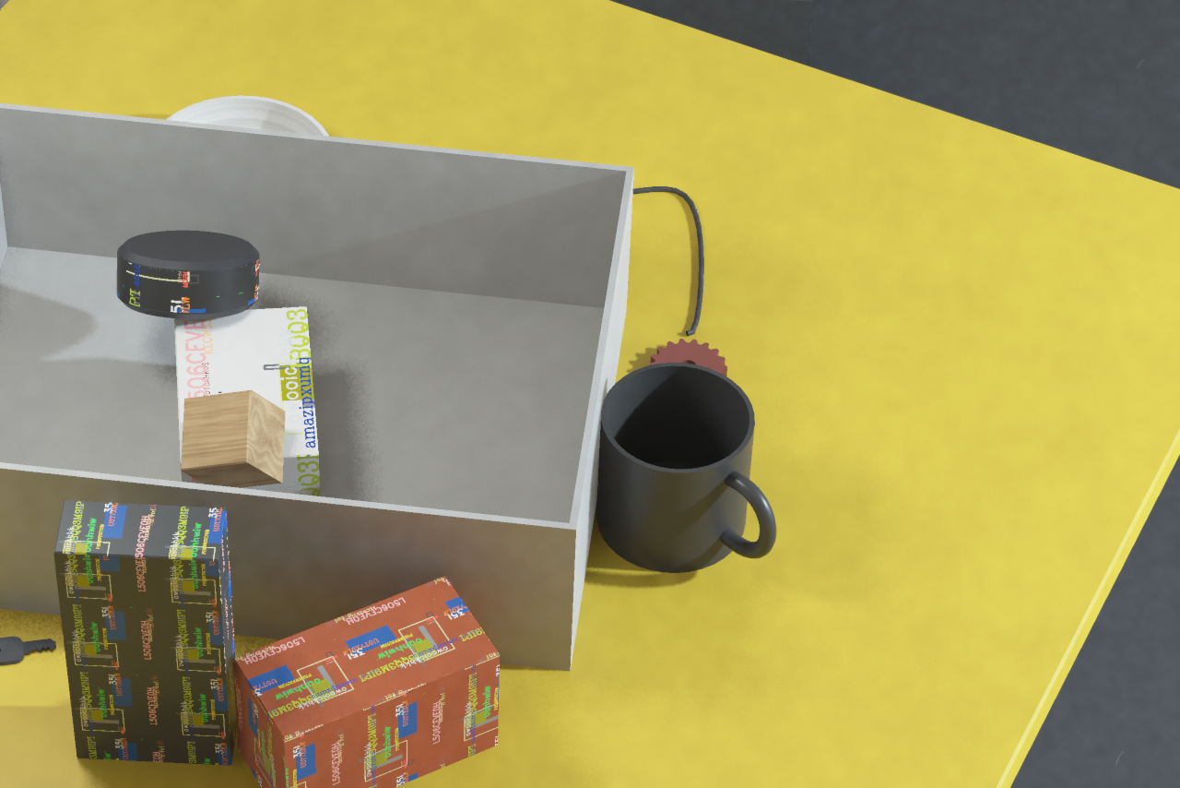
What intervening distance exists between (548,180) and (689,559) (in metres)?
0.256

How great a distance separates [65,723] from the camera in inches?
78.50

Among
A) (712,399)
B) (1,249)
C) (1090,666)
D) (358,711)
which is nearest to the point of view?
(358,711)

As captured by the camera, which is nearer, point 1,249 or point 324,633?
point 324,633

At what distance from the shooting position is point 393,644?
1.938m

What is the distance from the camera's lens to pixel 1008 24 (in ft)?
11.655

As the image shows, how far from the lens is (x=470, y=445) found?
2.151 metres

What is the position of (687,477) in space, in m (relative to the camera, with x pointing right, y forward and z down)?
(0.056, 2.030, 0.048)

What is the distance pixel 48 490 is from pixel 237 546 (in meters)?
0.109

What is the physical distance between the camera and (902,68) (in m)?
3.499

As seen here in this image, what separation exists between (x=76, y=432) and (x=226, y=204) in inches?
6.94

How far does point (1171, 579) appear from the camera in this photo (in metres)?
3.038

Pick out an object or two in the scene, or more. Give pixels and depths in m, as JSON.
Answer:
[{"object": "cube", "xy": [233, 439], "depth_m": 2.010}, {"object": "box", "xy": [370, 695], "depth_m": 1.912}]

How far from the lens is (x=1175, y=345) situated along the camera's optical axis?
2.235 metres

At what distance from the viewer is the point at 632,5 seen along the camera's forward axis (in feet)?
10.235

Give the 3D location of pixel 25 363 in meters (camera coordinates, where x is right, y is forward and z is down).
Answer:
(-0.347, 2.188, -0.019)

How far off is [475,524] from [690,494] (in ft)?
0.489

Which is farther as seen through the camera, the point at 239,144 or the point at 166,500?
the point at 239,144
